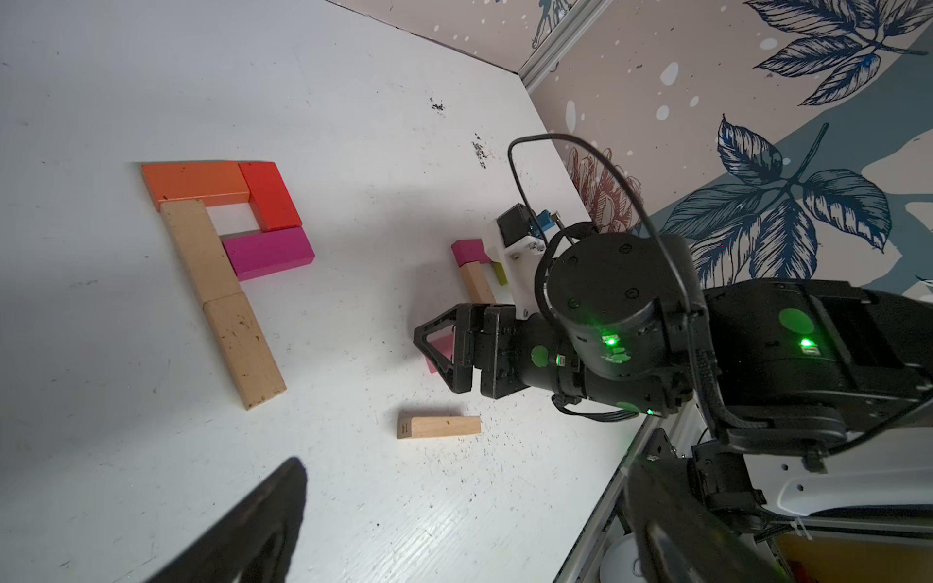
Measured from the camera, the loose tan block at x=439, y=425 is 28.7 centimeters away.
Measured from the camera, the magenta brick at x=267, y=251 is 26.1 centimeters away.
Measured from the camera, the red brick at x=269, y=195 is 27.9 centimeters away.
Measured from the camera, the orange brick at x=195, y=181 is 24.8 centimeters away.
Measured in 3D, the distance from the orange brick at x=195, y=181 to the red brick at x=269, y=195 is 4.9 centimeters.
